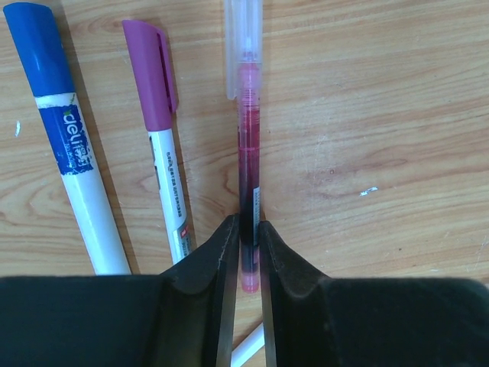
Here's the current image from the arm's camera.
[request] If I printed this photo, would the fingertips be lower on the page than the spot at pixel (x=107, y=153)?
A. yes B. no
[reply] A. yes
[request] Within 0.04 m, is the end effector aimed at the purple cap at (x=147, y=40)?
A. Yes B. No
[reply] B. No
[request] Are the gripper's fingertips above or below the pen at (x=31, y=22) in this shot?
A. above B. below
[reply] B. below
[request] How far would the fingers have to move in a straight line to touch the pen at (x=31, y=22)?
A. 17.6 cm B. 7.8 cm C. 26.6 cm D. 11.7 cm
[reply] D. 11.7 cm
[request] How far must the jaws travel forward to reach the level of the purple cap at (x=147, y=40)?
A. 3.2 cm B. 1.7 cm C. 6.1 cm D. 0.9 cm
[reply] A. 3.2 cm
